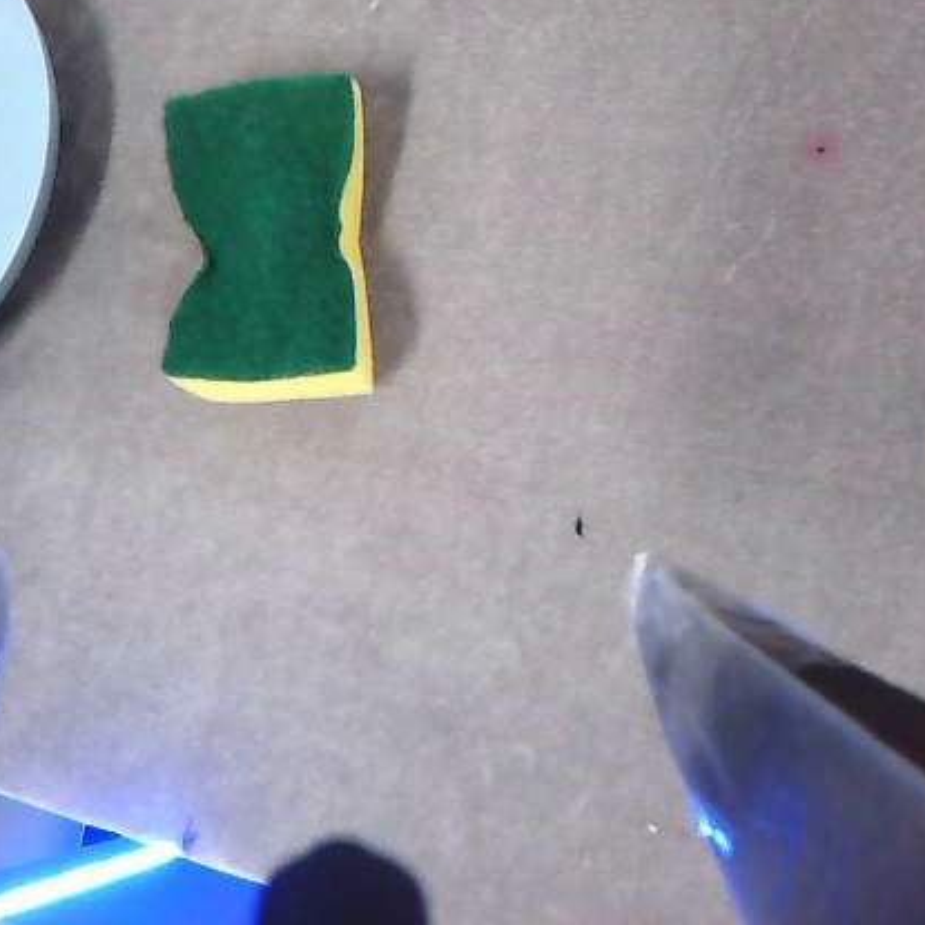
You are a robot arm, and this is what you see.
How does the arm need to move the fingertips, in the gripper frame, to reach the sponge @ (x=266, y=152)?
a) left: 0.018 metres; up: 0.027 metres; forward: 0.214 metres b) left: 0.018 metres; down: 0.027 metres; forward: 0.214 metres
a
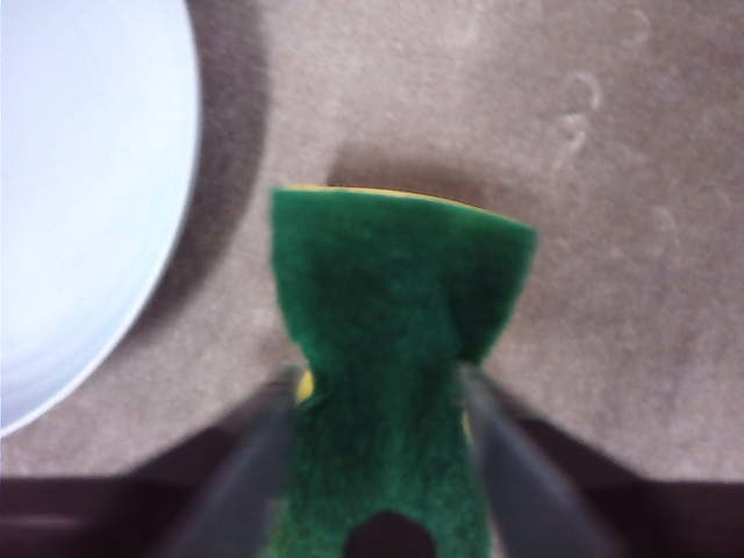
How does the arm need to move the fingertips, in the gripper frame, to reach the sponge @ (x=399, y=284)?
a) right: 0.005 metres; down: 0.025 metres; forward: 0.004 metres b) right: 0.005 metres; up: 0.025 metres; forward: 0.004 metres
b
